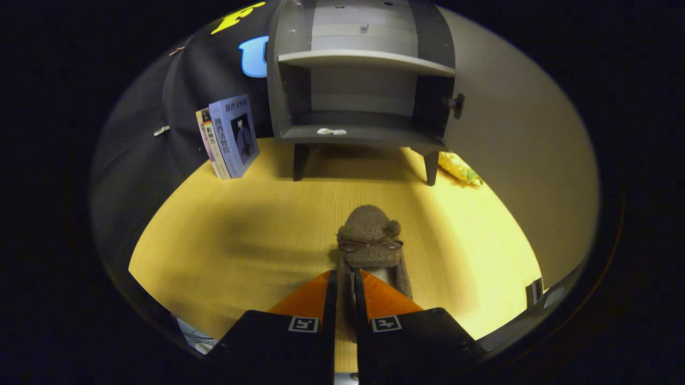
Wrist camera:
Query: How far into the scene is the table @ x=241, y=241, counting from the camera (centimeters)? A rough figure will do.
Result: It's roughly 26 centimeters from the lens.
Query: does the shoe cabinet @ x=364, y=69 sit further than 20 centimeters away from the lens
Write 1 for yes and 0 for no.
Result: 1
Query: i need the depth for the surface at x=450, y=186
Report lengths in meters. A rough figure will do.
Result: 0.40 meters or so.
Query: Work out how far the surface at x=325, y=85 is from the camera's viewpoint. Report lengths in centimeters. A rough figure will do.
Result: Looks like 47 centimeters.
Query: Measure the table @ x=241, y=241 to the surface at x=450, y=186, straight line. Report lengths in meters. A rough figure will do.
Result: I get 0.49 meters.
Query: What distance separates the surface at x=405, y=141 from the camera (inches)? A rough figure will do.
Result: 12 inches.
